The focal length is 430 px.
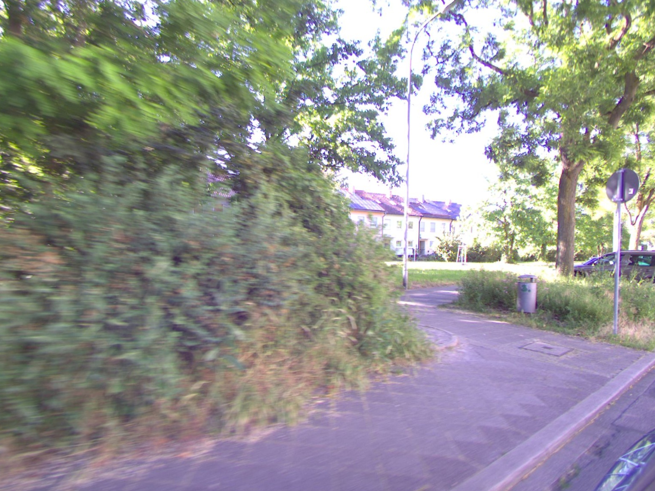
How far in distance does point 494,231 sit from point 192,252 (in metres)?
42.6

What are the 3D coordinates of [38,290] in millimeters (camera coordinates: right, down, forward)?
(-1965, 298, 2743)

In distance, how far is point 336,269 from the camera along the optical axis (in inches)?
201

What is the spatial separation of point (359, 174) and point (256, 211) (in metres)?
14.6

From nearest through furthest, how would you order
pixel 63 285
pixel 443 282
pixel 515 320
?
pixel 63 285, pixel 515 320, pixel 443 282

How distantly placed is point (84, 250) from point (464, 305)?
928 centimetres

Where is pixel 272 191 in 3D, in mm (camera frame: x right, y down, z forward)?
(-627, -584, 4729)

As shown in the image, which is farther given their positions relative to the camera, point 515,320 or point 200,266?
point 515,320

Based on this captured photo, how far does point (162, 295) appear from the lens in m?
3.23

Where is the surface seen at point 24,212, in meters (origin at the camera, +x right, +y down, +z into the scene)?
(-2.25, -0.24, 2.99)

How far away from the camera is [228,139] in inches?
182

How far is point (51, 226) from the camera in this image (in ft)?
9.67

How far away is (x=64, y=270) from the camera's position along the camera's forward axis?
2.89 metres

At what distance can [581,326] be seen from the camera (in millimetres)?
8256

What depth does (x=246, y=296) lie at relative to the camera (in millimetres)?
4039

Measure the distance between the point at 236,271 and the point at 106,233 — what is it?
1.10 meters

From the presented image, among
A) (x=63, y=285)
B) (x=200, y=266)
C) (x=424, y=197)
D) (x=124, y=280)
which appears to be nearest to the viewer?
(x=63, y=285)

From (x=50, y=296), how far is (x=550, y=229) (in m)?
49.2

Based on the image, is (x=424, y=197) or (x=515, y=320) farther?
(x=424, y=197)

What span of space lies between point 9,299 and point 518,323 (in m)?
8.48

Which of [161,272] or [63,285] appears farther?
[161,272]

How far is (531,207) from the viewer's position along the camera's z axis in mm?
43328

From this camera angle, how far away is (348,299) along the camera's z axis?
5071mm
